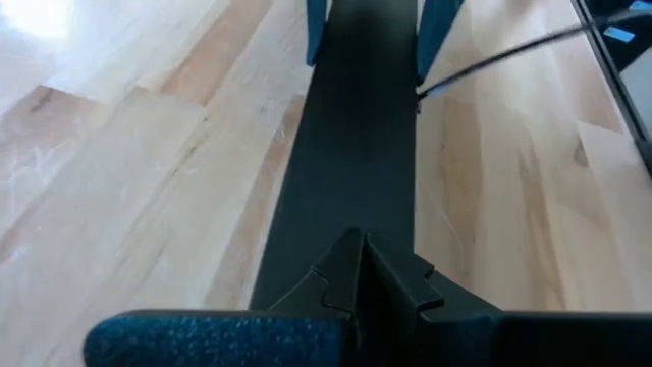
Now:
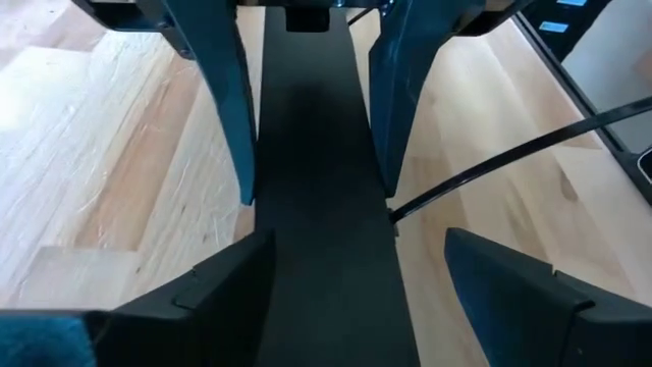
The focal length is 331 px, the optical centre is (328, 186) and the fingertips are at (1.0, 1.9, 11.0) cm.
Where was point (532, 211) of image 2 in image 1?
[541, 161]
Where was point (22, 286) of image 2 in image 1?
[119, 109]
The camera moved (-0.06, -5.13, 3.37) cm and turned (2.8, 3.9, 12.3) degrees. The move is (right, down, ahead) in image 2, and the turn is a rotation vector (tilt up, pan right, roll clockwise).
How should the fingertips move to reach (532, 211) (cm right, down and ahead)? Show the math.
In image 1: (541, 161)
Lens distortion: small
Without the rotation = (541, 161) rotated by (-2.8, -3.9, -12.3) degrees = (502, 137)
Parallax in y = 137 - 211 = -74 px
Pixels from centre = 137 - 186 = -49 px
Depth = (focal length * move down - pixels from centre * move ahead) / parallax = (331 * (-5.13) - (-49) * 3.37) / (-74) = (-1698.03 - (-165.13)) / (-74) = -1532.9 / (-74) = 20.7 cm
Right of the camera: about 12.9 cm
Down from the camera: about 1.6 cm
From the fingertips = (right, down, depth) - fingertips = (12.9, 1.6, 20.7) - (1.0, 1.9, 11.0) = (11.9, -0.3, 9.7) cm
Between the fingers? no
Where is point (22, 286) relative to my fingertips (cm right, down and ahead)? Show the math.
In image 1: (119, 109)
Lens distortion: small
Without the rotation = (119, 109) rotated by (-2.8, -3.9, -12.3) degrees = (77, 173)
Parallax in y = 173 - 286 = -113 px
Pixels from centre = 173 - 186 = -13 px
Depth = (focal length * move down - pixels from centre * move ahead) / parallax = (331 * (-5.13) - (-13) * 3.37) / (-113) = (-1698.03 - (-43.81)) / (-113) = -1654.22 / (-113) = 14.6 cm
Right of the camera = (x - centre x) * depth / focal length = (22 - 328) * 14.6 / 331 = -13.5 cm
Down from the camera = (y - centre y) * depth / focal length = (286 - 186) * 14.6 / 331 = 4.4 cm
From the fingertips = (right, down, depth) - fingertips = (-13.5, 4.4, 14.6) - (1.0, 1.9, 11.0) = (-14.5, 2.5, 3.6) cm
Between the fingers? no
